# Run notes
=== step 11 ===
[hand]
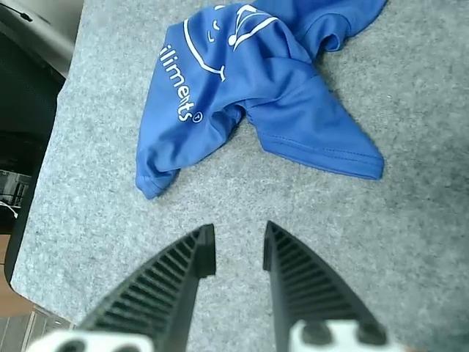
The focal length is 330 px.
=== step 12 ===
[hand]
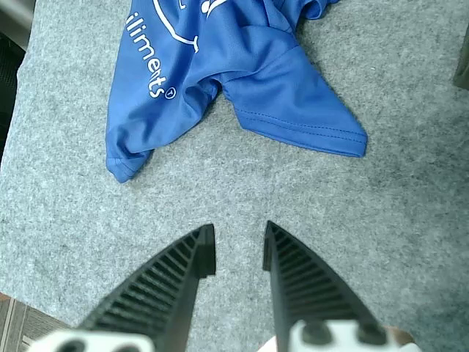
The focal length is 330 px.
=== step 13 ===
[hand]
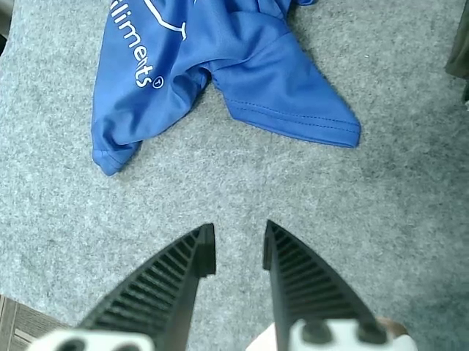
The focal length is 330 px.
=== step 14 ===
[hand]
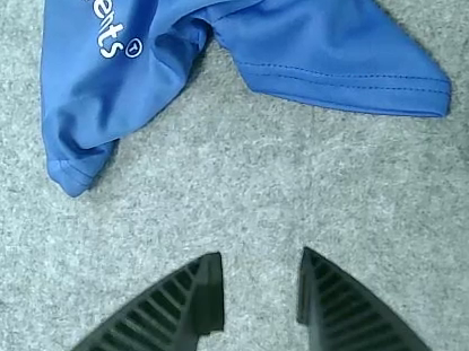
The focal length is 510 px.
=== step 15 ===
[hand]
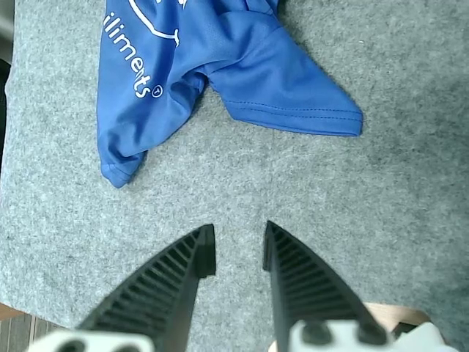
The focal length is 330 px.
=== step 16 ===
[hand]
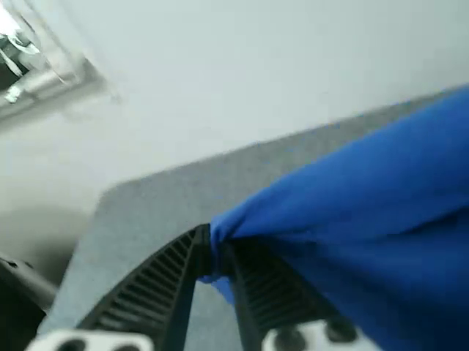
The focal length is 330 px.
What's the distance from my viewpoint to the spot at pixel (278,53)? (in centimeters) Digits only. 52.9
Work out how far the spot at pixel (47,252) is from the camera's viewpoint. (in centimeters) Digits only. 101.6
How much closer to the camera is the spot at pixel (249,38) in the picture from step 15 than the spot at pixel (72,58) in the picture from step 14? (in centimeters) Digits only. 7.3
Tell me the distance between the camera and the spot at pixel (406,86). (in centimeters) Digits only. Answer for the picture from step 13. 24.4
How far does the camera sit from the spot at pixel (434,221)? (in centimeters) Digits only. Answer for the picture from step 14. 24.5
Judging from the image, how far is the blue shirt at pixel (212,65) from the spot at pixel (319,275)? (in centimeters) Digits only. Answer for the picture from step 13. 20.2
